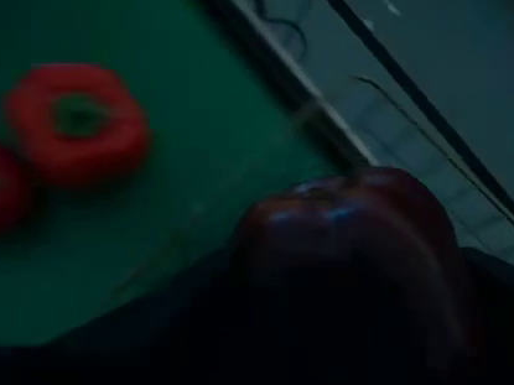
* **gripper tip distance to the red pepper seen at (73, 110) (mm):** 213
